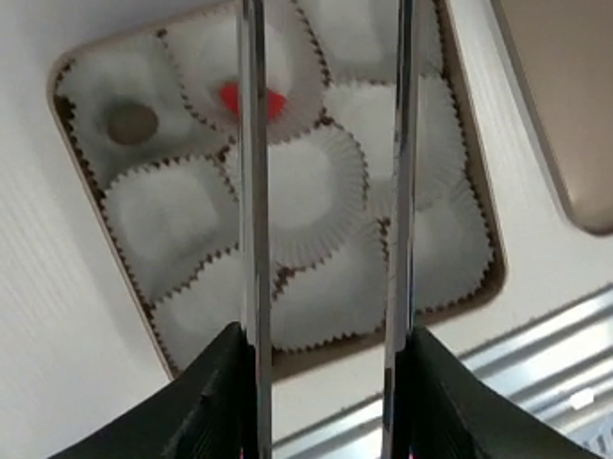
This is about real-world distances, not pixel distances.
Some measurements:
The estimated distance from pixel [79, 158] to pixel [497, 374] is 28.5 cm.
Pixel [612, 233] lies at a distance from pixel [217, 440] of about 38.1 cm.
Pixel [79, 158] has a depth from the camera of 33.6 cm.
